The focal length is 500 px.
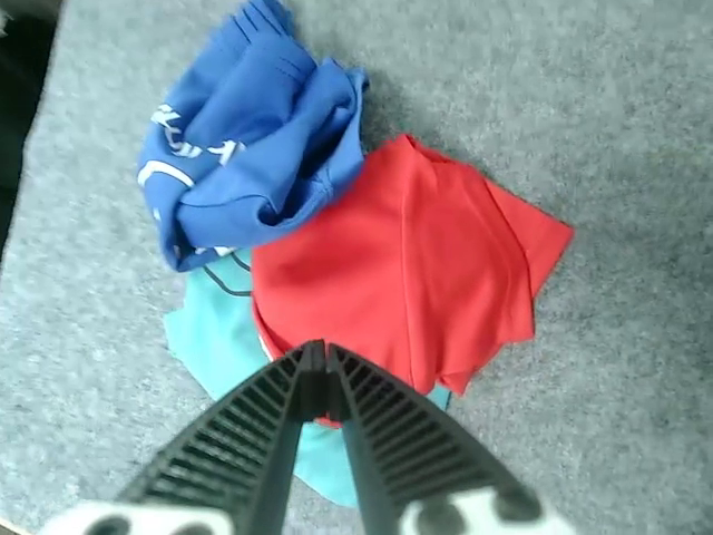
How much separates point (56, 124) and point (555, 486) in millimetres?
426

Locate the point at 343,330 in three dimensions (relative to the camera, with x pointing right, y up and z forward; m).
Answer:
(-0.005, -0.029, 0.238)

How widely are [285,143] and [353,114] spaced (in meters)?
0.047

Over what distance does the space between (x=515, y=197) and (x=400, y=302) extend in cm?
10.1

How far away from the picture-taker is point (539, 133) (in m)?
0.291

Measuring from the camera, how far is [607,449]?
266mm

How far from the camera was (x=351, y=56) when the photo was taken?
329 millimetres

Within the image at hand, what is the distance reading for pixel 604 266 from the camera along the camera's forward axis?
0.904 feet

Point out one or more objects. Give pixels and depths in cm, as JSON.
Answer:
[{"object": "crumpled blue shirt", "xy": [240, 138], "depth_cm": 28.5}, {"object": "teal shirt", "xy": [228, 347], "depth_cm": 28.4}, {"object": "red shirt", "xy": [412, 262], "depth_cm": 24.3}]

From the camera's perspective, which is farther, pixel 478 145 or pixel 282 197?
pixel 478 145

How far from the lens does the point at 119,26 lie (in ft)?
1.257

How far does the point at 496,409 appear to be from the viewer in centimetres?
28.3

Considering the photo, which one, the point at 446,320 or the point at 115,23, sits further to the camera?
the point at 115,23

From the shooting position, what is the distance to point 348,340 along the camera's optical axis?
237 mm

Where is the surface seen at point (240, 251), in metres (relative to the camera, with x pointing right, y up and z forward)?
(-0.064, 0.010, 0.282)

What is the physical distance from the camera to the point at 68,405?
1.193 ft

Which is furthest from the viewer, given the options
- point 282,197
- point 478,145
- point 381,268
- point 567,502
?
point 478,145

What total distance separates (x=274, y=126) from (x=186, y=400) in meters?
0.189
